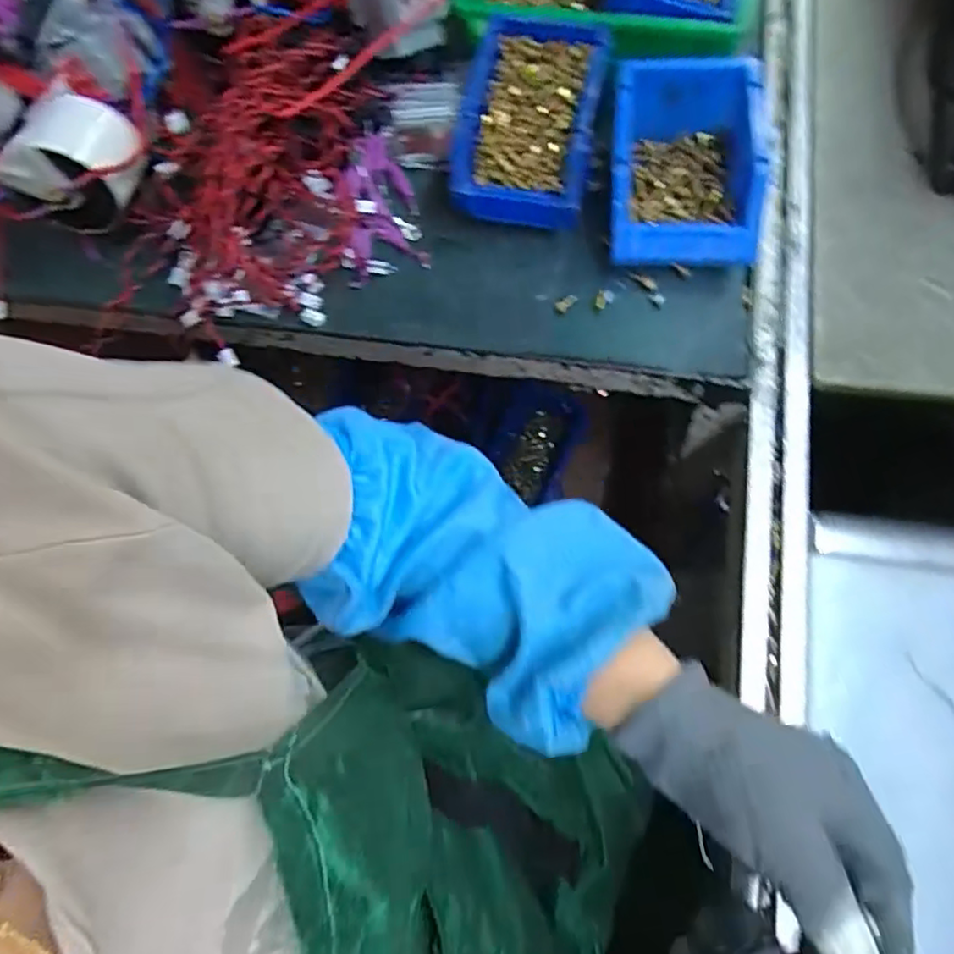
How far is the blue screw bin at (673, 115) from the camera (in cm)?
49.4
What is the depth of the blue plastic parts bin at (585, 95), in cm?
52.1
